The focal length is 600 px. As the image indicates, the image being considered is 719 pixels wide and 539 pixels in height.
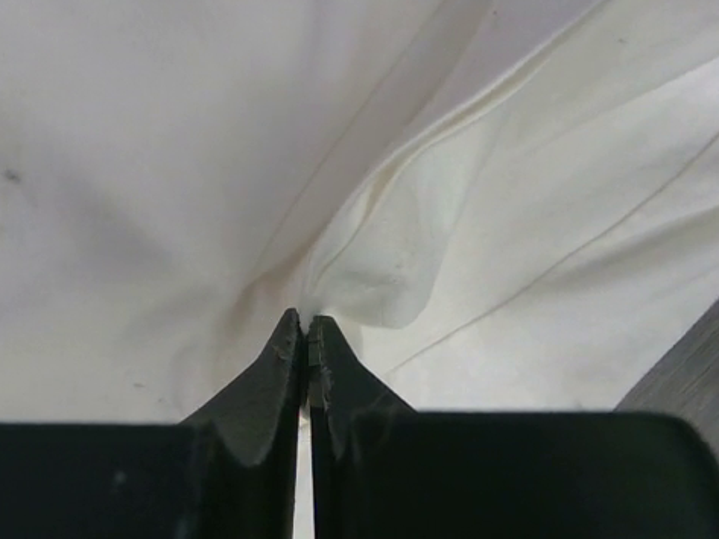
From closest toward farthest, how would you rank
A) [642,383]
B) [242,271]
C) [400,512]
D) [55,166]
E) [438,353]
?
[400,512] → [55,166] → [242,271] → [438,353] → [642,383]

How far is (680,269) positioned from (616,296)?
25 millimetres

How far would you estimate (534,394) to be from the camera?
0.717 ft

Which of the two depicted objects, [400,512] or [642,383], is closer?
[400,512]

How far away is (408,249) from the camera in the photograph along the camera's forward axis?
0.183 meters

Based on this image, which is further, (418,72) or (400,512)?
(418,72)

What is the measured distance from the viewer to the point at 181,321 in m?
0.187

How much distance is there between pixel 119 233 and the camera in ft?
0.569

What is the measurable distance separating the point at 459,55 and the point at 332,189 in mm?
55

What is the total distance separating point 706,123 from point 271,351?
0.577ft

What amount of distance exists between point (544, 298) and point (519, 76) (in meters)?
0.077

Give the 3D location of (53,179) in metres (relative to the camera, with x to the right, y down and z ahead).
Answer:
(-0.087, -0.025, 0.163)

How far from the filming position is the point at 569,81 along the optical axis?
18.7 cm

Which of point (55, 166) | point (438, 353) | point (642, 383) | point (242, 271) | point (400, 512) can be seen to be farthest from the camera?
point (642, 383)

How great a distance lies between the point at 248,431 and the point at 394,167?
108 millimetres

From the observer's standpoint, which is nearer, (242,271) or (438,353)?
(242,271)

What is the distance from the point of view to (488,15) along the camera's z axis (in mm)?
175

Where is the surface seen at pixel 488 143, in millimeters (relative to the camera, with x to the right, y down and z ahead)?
(40, -39, 187)

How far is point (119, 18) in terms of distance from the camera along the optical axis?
15.9 cm

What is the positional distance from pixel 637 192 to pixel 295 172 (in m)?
0.117

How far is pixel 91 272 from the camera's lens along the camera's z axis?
0.579ft

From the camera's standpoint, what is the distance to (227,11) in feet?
0.543

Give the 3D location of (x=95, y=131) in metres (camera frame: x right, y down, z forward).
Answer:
(-0.075, -0.039, 0.163)
